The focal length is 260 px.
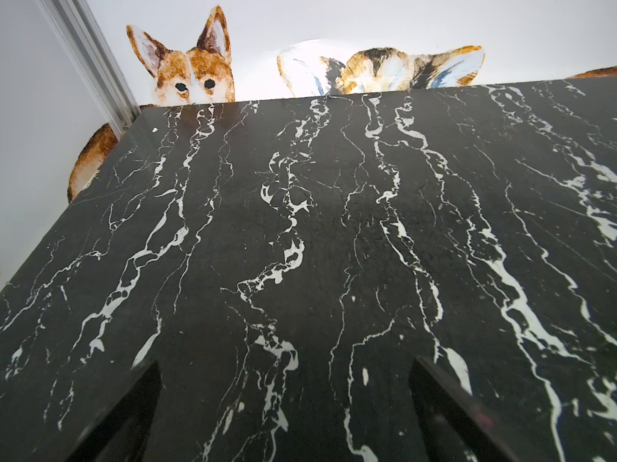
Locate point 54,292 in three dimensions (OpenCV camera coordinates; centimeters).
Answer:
(-20.3, 4.6, 19.1)

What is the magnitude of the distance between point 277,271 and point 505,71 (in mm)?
425

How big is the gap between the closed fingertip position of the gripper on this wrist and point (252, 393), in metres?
0.071

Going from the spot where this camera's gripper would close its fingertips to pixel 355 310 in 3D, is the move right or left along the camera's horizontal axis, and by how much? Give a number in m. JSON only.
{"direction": "right", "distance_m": 0.039}

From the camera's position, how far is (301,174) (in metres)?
0.269

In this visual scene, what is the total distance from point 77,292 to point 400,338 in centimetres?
24.2

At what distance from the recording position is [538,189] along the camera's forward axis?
24.3 cm

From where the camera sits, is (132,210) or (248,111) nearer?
(132,210)

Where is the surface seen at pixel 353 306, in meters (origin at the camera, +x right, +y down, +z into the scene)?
(0.030, 0.048, 0.181)

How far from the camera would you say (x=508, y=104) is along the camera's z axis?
1.096ft

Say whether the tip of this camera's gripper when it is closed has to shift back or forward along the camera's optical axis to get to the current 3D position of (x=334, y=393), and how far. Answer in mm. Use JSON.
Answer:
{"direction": "forward", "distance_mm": 54}

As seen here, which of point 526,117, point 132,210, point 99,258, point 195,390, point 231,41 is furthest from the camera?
point 231,41

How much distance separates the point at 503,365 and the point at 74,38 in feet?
1.798

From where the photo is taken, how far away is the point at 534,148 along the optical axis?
27.9 cm

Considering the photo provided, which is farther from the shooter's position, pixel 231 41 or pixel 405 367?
pixel 231 41

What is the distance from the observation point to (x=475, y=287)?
0.617 ft

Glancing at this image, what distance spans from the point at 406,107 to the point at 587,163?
17.9 centimetres

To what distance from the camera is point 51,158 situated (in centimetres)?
29.5

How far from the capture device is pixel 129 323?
6.90 inches

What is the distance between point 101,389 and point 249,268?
11.5 cm

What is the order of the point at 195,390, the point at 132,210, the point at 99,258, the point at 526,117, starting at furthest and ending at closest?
the point at 526,117, the point at 132,210, the point at 99,258, the point at 195,390

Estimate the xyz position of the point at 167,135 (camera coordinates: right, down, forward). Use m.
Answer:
(-0.190, -0.120, 0.330)

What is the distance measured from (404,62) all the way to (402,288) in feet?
1.065

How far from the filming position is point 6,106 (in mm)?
248

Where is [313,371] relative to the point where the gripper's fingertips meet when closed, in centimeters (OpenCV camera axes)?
(1.0, 3.0, 6.1)

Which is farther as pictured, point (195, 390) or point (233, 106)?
point (233, 106)

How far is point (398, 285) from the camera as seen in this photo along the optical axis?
0.190 meters
